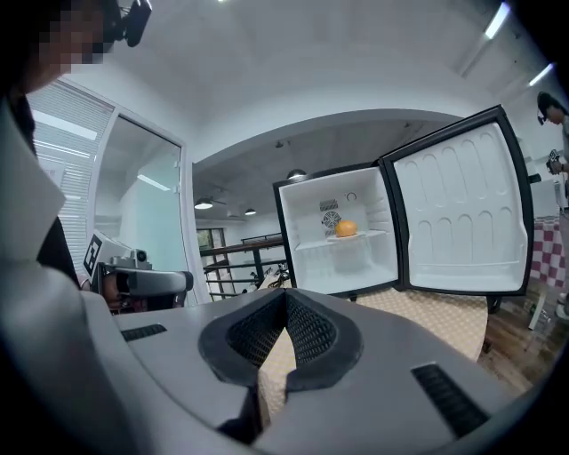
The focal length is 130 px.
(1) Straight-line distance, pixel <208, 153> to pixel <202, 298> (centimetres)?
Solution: 184.5 centimetres.
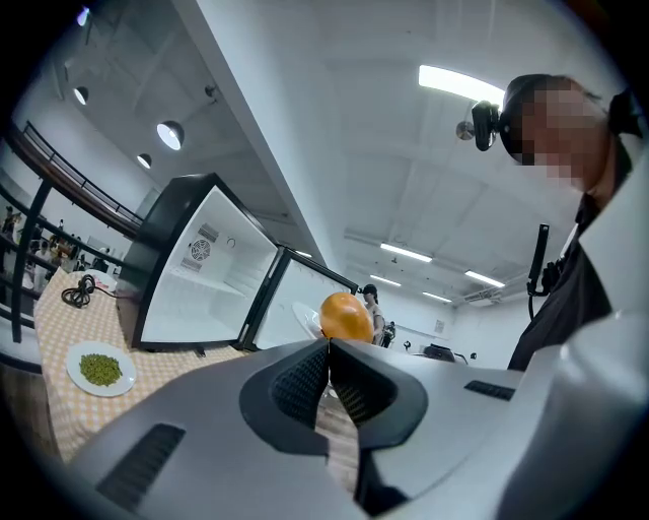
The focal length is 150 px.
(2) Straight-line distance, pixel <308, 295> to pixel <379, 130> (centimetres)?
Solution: 276.6 centimetres.
